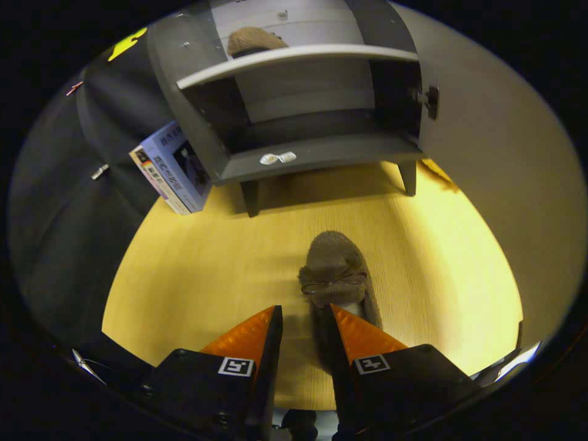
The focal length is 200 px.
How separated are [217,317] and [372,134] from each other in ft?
1.496

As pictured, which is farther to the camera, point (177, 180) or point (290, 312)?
point (177, 180)

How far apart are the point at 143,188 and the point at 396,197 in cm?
91.9

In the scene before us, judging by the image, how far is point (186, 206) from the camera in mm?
442

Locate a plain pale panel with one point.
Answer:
(504, 165)

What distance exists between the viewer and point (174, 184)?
38.6cm

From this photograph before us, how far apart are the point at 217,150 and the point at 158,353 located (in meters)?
0.437

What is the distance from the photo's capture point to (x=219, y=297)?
292mm

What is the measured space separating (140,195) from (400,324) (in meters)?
1.004

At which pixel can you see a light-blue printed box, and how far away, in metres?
(173,168), 0.361 metres

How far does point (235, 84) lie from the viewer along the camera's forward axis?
0.382m

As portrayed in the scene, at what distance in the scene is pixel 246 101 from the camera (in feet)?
1.446

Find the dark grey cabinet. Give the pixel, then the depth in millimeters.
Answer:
(327, 156), 292 millimeters

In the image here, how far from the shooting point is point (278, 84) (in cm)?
40.5

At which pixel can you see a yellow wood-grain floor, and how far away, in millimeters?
(198, 269), 337 millimeters

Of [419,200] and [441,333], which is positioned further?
[419,200]

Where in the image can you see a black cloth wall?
(57, 232)

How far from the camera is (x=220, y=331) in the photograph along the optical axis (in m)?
0.249

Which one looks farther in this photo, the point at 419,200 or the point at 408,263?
the point at 419,200

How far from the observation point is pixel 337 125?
1.245 ft

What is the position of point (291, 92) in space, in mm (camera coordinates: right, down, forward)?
(-11, -387, 428)

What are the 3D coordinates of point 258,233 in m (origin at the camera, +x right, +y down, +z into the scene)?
(-0.067, 0.028, 0.370)
